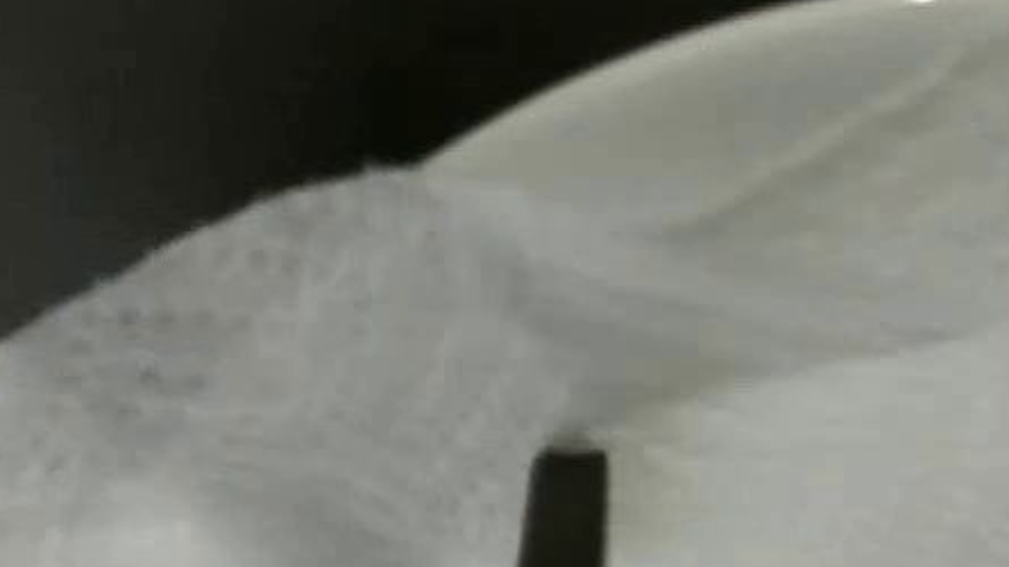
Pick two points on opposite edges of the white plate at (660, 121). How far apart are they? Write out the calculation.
Actual span ≈ 1.2 cm
Edges: (721, 22), (781, 147)
Span in the image = √((781 − 721)² + (147 − 22)²) = 139 px
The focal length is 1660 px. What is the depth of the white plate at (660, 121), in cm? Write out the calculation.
Depth = focal length × actual span / span in the image = 1660 × 1.2 / 139 = 14.3 cm
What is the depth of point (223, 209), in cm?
15.2
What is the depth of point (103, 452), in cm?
15.9
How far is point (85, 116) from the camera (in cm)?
14.7
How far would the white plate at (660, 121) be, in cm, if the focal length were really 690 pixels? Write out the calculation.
Depth = focal length × actual span / span in the image = 690 × 1.2 / 139 = 6.0 cm
